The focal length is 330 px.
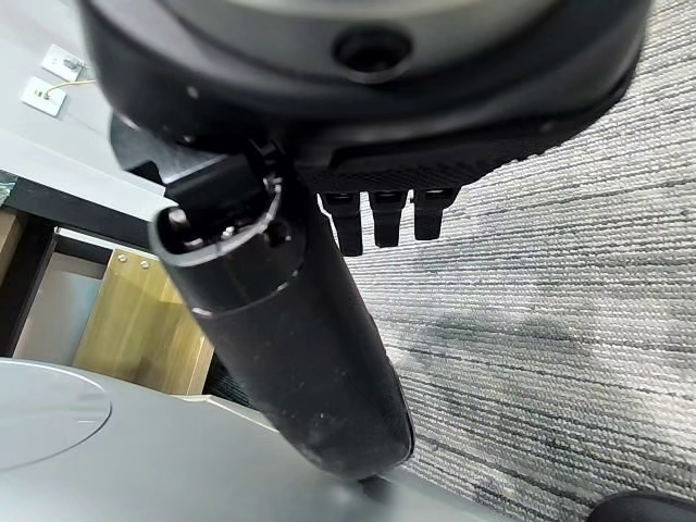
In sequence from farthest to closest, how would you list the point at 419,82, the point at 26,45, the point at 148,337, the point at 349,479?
the point at 26,45, the point at 148,337, the point at 349,479, the point at 419,82

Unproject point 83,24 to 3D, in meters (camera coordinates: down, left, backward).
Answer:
(-0.034, 0.036, -0.045)

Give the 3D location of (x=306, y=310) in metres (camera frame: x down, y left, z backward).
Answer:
(0.008, 0.008, -0.064)

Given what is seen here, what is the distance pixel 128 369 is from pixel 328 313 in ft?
1.82

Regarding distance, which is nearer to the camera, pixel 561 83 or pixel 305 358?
pixel 561 83

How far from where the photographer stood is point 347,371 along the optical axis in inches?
2.87

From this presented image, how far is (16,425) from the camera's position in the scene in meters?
0.08

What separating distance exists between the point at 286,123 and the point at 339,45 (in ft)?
0.04

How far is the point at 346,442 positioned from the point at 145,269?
54.1cm

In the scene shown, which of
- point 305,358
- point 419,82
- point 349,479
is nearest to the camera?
point 419,82

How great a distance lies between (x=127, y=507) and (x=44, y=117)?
3.962 feet

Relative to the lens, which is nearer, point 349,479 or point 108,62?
point 108,62

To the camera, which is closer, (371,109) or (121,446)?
(371,109)

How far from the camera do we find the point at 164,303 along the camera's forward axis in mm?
513

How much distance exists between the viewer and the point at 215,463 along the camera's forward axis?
77 mm

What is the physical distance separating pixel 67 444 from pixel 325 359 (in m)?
0.06

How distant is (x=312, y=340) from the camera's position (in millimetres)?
67

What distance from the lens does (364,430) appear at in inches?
3.24

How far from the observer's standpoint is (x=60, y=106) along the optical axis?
2.975 ft

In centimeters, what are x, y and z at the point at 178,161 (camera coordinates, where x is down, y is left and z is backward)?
(-1.9, 2.9, -5.8)

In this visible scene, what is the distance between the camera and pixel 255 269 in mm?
57

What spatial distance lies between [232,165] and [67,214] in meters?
0.30

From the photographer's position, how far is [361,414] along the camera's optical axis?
80 mm
